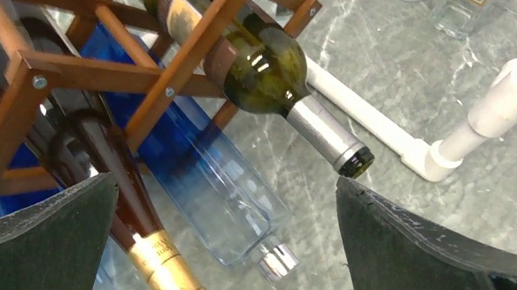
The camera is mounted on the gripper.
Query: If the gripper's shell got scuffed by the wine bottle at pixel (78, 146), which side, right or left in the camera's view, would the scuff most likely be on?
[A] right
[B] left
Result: [B] left
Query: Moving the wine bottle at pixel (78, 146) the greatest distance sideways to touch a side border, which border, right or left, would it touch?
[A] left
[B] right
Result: [B] right
